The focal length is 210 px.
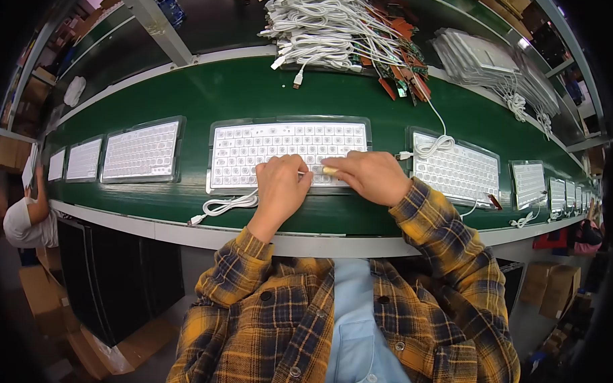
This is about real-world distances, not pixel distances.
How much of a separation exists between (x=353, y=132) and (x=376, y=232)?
208 mm

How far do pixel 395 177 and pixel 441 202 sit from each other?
9.1 centimetres

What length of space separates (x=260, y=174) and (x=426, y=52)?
576 mm

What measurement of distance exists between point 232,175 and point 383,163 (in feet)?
0.890

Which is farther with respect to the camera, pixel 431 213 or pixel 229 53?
pixel 229 53

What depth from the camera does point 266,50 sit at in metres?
0.411

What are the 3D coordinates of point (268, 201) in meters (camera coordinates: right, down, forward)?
(-0.056, 0.015, 0.301)

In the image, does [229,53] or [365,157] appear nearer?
[365,157]

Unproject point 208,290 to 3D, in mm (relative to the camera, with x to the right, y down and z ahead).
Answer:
(-157, 159, 277)

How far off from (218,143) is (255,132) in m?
0.080

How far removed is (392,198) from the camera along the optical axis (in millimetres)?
269

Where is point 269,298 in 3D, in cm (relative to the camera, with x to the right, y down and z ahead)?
(-4.4, 12.9, 22.3)

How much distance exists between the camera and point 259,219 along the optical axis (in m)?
0.296

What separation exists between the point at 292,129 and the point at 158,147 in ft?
1.056

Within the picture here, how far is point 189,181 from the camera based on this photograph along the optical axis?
0.402m

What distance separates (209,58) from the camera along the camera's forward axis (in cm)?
41.4

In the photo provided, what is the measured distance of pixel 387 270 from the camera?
0.329 meters

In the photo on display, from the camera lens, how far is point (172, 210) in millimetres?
372

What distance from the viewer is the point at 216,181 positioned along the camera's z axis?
380 millimetres

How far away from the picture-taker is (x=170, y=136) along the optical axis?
1.278 feet
